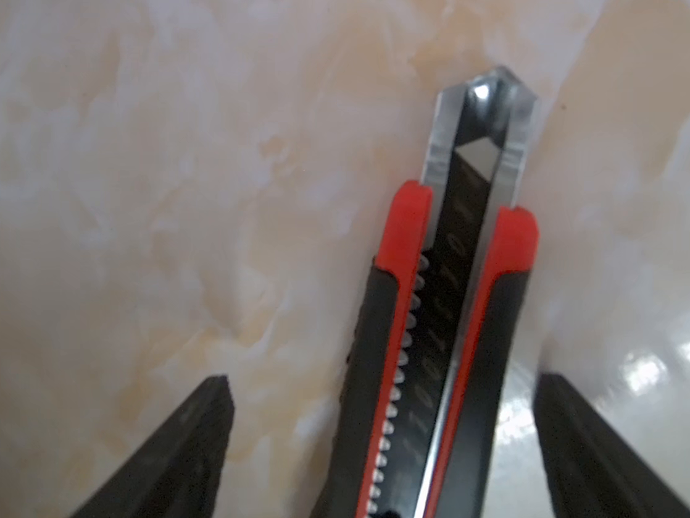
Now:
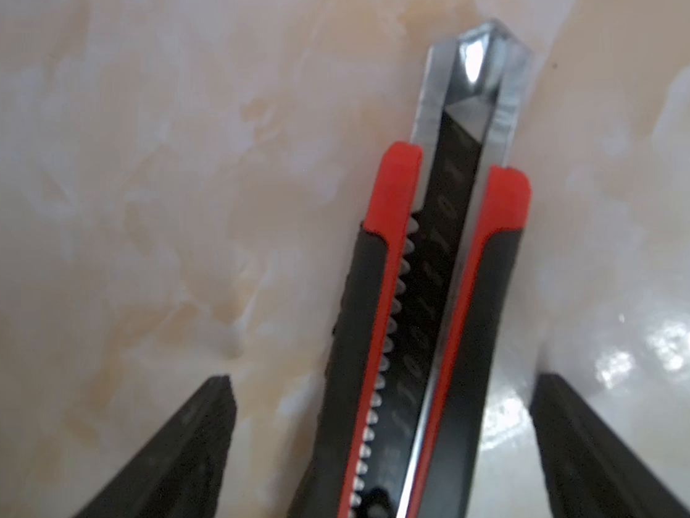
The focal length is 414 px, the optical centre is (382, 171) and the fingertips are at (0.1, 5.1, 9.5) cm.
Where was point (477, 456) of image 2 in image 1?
[487, 485]
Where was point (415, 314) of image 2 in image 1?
[426, 346]
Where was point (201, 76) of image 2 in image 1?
[223, 115]
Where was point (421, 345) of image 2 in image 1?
[431, 375]
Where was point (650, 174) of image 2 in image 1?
[660, 213]
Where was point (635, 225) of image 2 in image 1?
[647, 261]
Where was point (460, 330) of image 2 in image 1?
[470, 365]
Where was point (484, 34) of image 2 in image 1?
[491, 80]
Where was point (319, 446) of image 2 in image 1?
[334, 472]
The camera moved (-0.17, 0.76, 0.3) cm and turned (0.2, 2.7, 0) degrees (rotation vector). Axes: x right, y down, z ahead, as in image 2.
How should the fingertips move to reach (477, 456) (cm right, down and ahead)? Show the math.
In image 1: (487, 485)
Lens distortion: small, but non-square pixels can throw off triangulation
Depth ~ 8.5 cm
Right of the camera ~ 2.0 cm
Down from the camera ~ 5.5 cm
Offset = (right, down, depth) - fingertips = (2.0, 5.5, 8.5) - (0.1, 5.1, 9.5) = (1.9, 0.4, -1.0) cm
Between the fingers? yes
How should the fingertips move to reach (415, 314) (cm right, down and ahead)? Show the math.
In image 1: (426, 346)
Lens distortion: small, but non-square pixels can throw off triangulation
Depth ~ 8.5 cm
Right of the camera ~ 0.7 cm
Down from the camera ~ 2.7 cm
Offset = (right, down, depth) - fingertips = (0.7, 2.7, 8.5) - (0.1, 5.1, 9.5) = (0.6, -2.4, -1.0) cm
Between the fingers? no
